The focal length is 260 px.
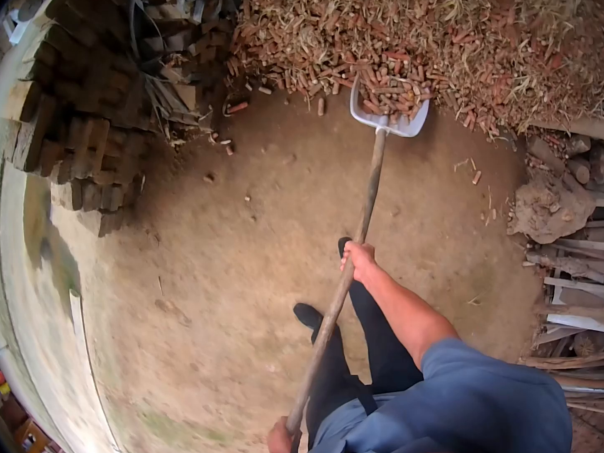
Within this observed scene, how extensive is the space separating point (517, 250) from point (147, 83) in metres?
2.176

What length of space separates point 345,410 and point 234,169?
1102 millimetres

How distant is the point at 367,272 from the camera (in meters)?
0.567

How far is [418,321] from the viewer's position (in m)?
0.408

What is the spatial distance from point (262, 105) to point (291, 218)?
23.04 inches

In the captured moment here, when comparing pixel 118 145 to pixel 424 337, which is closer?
pixel 424 337

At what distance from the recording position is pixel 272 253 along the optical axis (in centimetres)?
121.6

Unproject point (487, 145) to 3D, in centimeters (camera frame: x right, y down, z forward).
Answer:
(104.7, -46.5, 112.0)

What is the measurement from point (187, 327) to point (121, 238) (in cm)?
64.2

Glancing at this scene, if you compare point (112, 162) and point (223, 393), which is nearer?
point (112, 162)

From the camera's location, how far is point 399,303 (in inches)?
17.94

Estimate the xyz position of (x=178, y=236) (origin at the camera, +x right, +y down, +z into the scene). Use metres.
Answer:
(-0.652, 0.054, 1.229)

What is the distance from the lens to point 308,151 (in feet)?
3.898

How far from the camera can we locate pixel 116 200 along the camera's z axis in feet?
3.260

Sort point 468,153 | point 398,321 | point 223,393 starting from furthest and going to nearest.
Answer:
point 223,393
point 468,153
point 398,321

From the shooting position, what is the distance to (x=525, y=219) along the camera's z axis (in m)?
0.994

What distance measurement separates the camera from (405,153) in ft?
3.819

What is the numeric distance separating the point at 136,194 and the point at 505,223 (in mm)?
2095

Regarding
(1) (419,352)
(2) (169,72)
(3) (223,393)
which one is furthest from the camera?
(3) (223,393)

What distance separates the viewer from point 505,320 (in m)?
1.233

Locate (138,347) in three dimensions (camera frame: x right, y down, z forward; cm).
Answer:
(-115.1, 82.5, 135.0)

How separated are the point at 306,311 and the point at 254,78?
1225 millimetres

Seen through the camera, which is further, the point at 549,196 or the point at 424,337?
the point at 549,196
